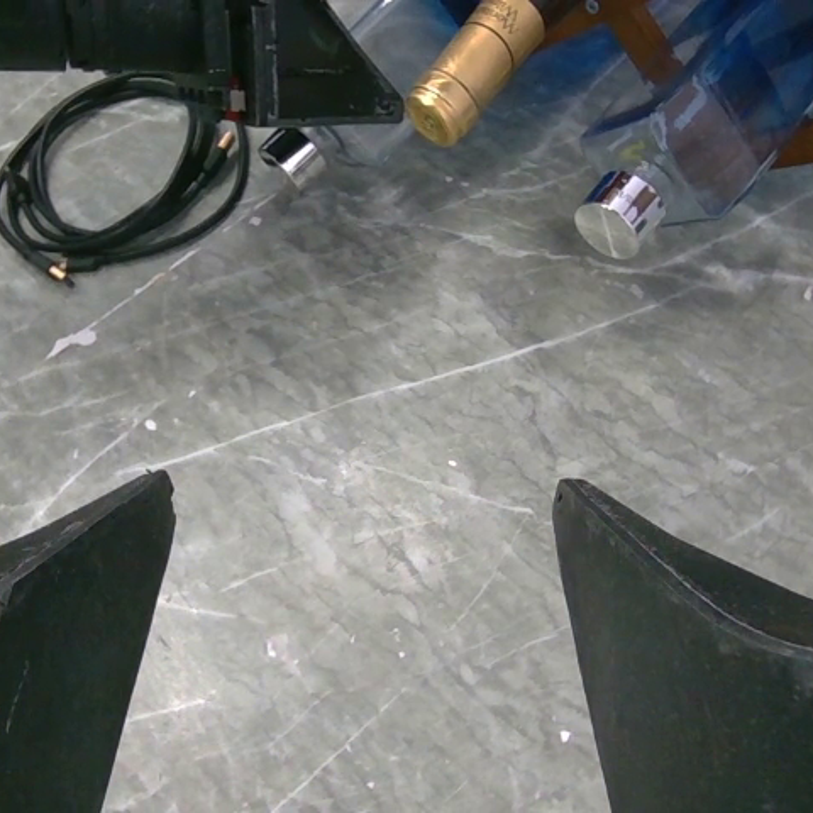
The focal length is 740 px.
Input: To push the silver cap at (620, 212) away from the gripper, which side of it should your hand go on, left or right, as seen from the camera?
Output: Left.
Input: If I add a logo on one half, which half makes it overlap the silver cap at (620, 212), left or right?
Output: Right.
